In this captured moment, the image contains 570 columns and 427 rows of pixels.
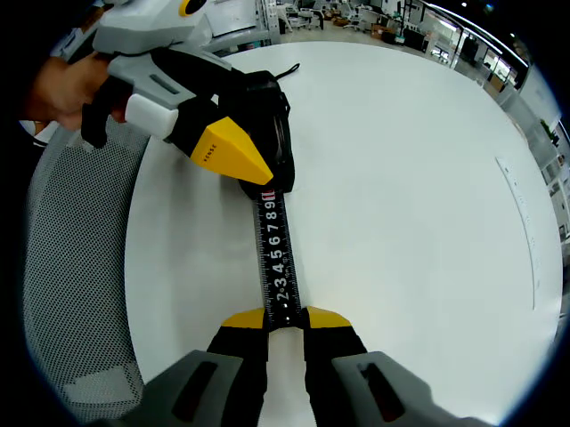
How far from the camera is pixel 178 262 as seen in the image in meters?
0.14

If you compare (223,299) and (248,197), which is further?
(248,197)

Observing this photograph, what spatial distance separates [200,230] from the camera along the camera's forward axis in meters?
0.15

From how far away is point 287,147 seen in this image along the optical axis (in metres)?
0.12

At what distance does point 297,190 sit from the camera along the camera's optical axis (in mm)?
159

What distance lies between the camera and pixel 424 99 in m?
0.21

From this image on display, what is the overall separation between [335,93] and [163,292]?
0.31 metres

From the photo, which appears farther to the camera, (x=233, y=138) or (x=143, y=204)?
(x=143, y=204)

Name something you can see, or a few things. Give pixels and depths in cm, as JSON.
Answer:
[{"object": "numbered blade", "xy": [275, 254], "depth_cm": 12.4}, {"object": "case", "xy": [269, 124], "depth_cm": 10.5}]

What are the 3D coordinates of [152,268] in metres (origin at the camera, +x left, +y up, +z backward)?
(0.131, -0.047, -0.144)

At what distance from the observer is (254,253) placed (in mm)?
143

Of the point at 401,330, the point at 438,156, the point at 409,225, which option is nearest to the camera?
the point at 401,330

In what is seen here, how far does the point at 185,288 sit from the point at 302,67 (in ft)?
1.19

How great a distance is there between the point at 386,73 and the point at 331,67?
0.370 ft

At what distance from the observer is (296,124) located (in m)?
0.19

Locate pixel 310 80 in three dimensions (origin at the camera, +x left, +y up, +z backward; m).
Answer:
(-0.034, 0.212, -0.227)

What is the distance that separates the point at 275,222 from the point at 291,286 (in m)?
0.04

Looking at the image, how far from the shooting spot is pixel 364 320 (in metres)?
0.12
